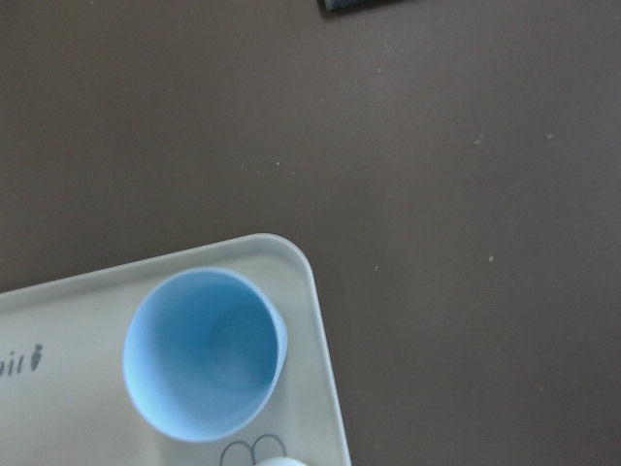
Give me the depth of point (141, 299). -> 29.9 cm
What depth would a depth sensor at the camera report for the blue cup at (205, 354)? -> 28.0 cm
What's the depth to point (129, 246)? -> 30.8 cm
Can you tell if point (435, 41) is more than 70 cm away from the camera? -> No
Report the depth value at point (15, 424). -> 29.2 cm
